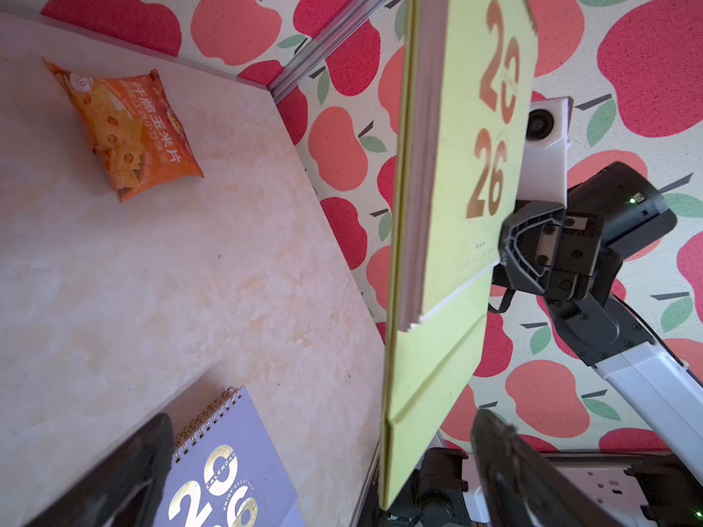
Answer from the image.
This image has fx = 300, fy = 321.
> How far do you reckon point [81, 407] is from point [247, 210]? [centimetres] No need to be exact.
31 centimetres
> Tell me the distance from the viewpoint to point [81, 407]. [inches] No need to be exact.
9 inches
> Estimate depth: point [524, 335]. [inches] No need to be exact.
27 inches
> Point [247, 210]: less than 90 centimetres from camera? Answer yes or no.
yes
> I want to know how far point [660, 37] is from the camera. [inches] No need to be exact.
19 inches
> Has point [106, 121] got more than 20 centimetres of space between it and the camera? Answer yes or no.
yes
